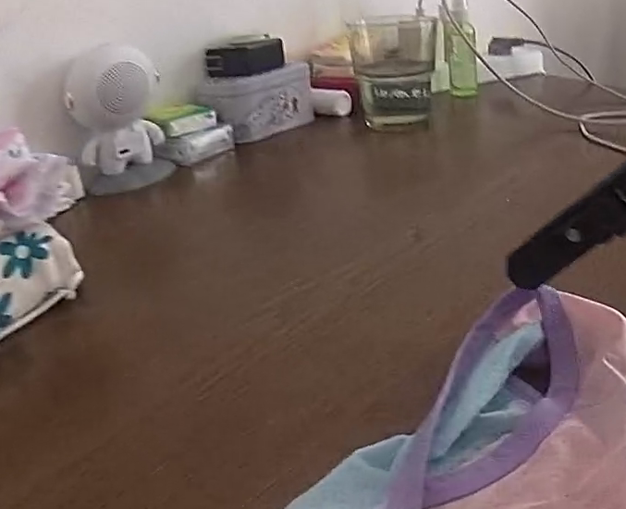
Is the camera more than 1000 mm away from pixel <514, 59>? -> No
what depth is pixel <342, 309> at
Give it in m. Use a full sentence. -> The camera is separated from pixel <342, 309> by 0.352 m.
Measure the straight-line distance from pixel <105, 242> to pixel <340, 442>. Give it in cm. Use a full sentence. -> A straight line from pixel <105, 242> to pixel <340, 442> would be 30.0 cm long.
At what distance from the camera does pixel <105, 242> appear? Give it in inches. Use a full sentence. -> From the viewpoint of this photo, pixel <105, 242> is 19.5 in away.
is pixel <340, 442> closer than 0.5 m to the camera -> Yes
